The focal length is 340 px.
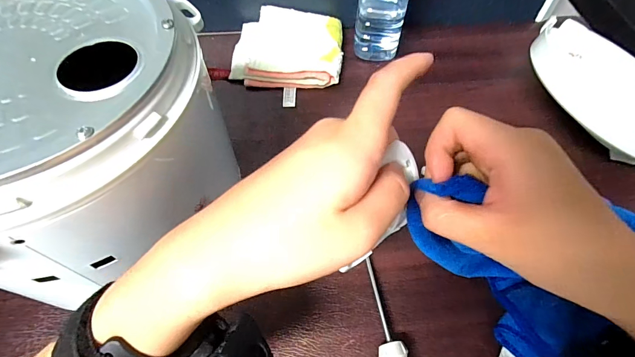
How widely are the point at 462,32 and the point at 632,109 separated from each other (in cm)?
24.4

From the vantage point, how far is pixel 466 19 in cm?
60.7

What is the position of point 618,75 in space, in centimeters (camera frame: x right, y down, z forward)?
(36.4, -12.4, 40.6)

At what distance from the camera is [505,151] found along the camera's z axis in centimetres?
16.2

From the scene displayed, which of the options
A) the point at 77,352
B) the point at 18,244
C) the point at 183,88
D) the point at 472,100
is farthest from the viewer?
the point at 472,100

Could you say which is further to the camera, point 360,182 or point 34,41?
point 34,41

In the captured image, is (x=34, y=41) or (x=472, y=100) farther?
(x=472, y=100)

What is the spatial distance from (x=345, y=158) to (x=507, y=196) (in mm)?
80

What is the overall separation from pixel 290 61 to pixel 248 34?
8.2 cm

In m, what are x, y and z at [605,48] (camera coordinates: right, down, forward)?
(0.372, -0.168, 0.435)

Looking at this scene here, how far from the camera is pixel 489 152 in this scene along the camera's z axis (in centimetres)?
16.5

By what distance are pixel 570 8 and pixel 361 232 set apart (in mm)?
648

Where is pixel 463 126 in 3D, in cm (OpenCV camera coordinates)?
(7.4, -2.6, 17.3)

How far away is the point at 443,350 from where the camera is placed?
11.27 inches

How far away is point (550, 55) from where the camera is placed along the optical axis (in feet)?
1.325

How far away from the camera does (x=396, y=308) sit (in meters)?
0.304

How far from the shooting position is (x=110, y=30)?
0.214m

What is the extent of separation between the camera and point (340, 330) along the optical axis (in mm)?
297

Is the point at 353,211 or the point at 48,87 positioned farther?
the point at 48,87

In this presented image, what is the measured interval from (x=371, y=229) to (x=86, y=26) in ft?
0.699

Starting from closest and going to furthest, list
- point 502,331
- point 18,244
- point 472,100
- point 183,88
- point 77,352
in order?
point 77,352
point 18,244
point 183,88
point 502,331
point 472,100

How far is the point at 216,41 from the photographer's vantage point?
0.499m

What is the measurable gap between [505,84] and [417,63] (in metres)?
0.356
